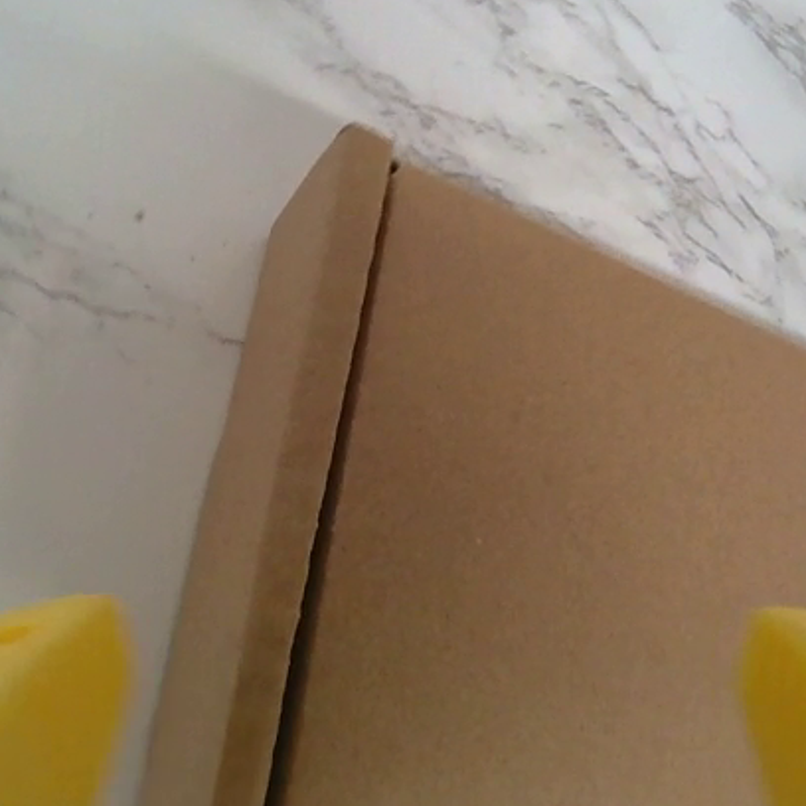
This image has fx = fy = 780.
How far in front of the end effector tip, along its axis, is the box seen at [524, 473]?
5.0 cm

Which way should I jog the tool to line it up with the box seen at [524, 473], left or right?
Right

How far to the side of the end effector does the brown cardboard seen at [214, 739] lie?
Left: 3.1 cm

